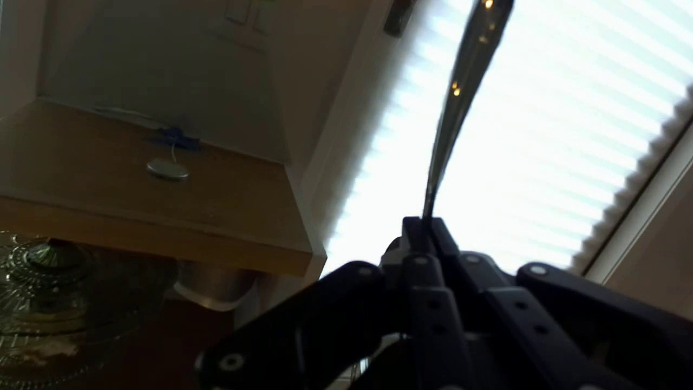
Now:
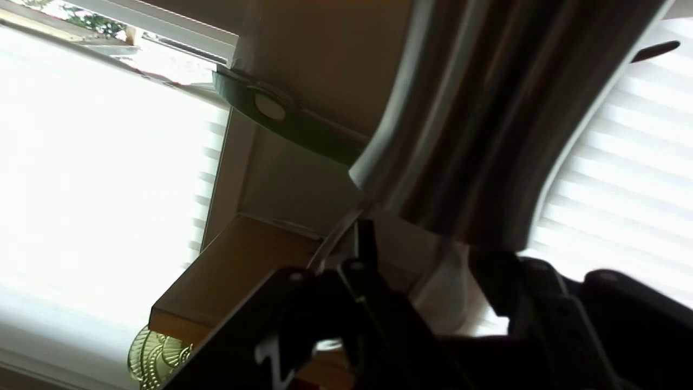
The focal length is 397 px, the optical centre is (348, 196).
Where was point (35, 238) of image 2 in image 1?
out of view
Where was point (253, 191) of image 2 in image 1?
[58, 68]
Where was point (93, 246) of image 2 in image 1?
out of view
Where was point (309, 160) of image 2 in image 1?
[134, 27]
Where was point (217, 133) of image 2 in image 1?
out of view
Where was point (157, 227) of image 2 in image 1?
out of view
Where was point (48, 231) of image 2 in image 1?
out of view
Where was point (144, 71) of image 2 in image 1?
out of view
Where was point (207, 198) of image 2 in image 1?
out of view
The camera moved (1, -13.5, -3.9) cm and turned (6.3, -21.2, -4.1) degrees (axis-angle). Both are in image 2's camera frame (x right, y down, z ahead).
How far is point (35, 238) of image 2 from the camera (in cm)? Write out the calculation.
Match in image 1: out of view, so can't triangulate
Depth ≈ 94.6 cm
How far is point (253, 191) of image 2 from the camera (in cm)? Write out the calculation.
Match in image 1: (58, 68)
Lens distortion: small
With the camera's turn undone = (58, 68) rotated by (-6.3, 21.2, 4.1) degrees = (253, 119)
Shift in y = 119 − 191 = -72 px
Pixels from centre = 119 − 196 = -77 px
Depth = (focal length × move down − pixels from centre × move ahead) ÷ shift = (397 × (-13.5) − (-77) × (-3.9)) ÷ (-72) = (-5359.5 − 300.3) ÷ (-72) = -5659.8 ÷ (-72) = 78.6 cm
